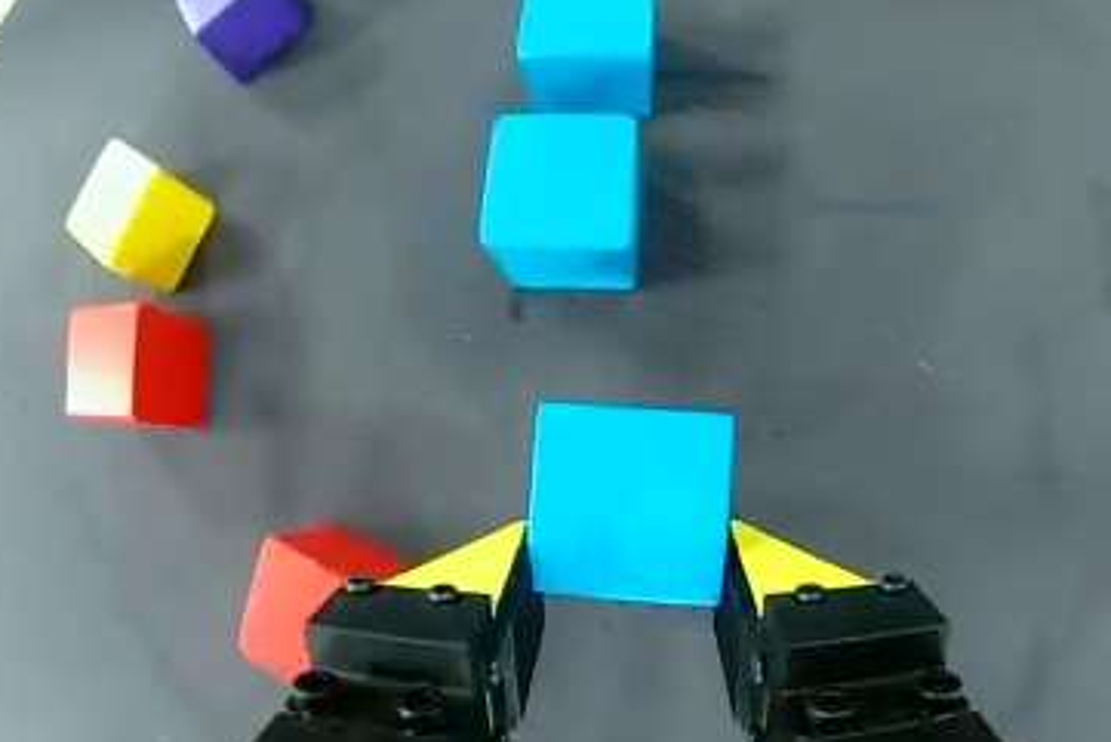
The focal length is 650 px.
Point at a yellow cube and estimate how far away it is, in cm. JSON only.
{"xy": [143, 223], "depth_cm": 13.3}
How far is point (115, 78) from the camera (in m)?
0.178
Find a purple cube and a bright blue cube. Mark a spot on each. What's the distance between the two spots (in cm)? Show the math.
Purple cube: pixel (238, 7), depth ≈ 14.8 cm
Bright blue cube: pixel (564, 170), depth ≈ 12.7 cm
Offset in the image plane ≈ 11.9 cm
Depth offset = 14.8 - 12.7 = 2.1 cm
Total distance = sqrt(offset in the image plane^2 + depth offset^2) = sqrt(11.9^2 + 2.1^2) = 12.1 cm
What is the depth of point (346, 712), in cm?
5.8
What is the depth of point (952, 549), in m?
0.133
